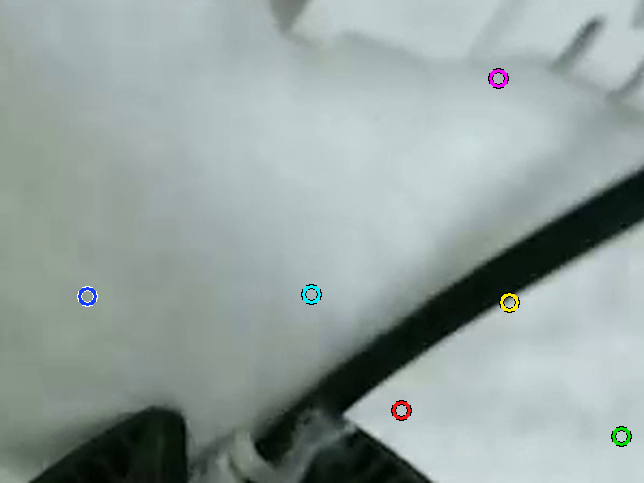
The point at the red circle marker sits 0.124 m from the camera.
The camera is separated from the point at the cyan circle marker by 0.112 m.
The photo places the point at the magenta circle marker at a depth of 0.100 m.
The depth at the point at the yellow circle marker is 0.115 m.
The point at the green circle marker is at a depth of 0.129 m.
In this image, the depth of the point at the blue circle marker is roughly 0.109 m.
